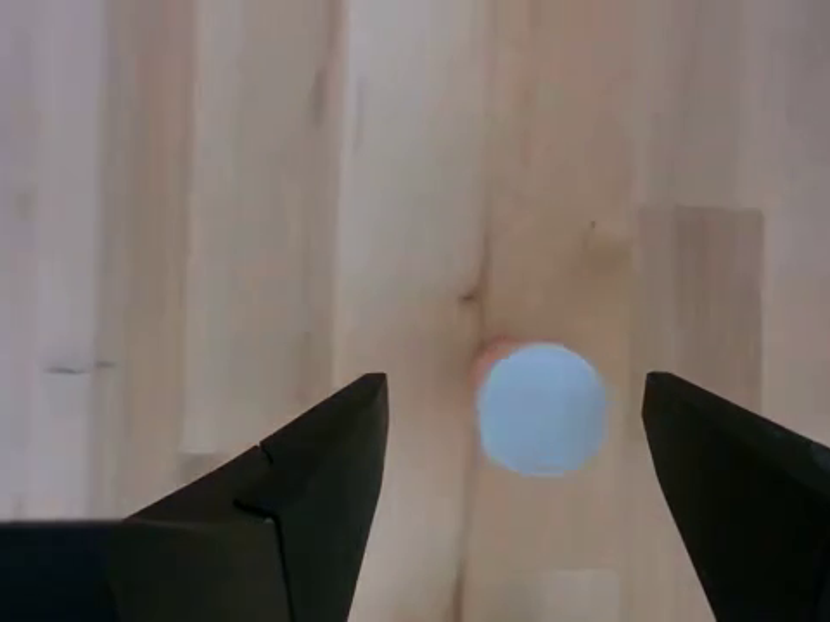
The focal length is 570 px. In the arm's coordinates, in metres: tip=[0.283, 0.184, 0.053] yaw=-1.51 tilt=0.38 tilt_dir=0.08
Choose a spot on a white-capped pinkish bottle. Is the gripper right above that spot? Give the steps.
White-capped pinkish bottle: at (536, 410)
Spot straight below the gripper: (531, 403)
Offset right in the picture: about 0.001 m
Offset up in the picture: about -0.002 m
Picture right, in the arm's axes = (cos(yaw), sin(yaw)) = (cos(-1.51), sin(-1.51)) = (0.061, -0.998)
Picture up, in the arm's axes = (-sin(yaw), cos(yaw)) = (0.998, 0.061)
Move = offset right * picture right + offset up * picture up = 0.001 * (0.061, -0.998) + (-0.002) * (0.998, 0.061) = (-0.002, -0.001) m
Target = tip + move = (0.283, 0.184) + (-0.002, -0.001) = (0.281, 0.183) m
Distance to move = sqrt((-0.002)^2 + (-0.001)^2) = 0.002 m
Lined up (within 0.02 m)? 0.002 < 0.02, so yes
